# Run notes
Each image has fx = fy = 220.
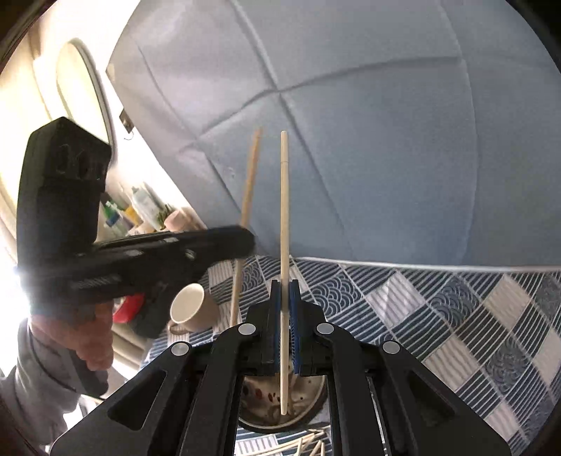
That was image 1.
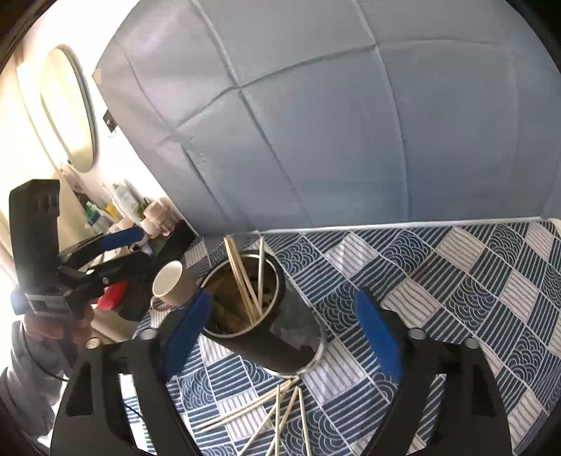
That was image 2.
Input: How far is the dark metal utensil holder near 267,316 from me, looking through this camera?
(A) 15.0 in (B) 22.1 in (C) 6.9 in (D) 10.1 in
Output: C
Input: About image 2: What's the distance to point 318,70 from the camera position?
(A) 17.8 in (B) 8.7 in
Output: B
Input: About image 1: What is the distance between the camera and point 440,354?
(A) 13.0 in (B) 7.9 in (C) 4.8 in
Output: B
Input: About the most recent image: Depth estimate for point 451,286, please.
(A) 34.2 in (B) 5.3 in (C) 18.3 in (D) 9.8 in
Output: D
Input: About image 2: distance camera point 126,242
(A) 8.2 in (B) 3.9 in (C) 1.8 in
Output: A
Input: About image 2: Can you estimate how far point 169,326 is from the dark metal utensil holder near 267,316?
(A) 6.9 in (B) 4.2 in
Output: B
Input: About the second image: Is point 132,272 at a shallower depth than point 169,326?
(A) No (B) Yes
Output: A
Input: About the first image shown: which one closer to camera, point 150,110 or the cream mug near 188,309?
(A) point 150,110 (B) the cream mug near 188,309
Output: A
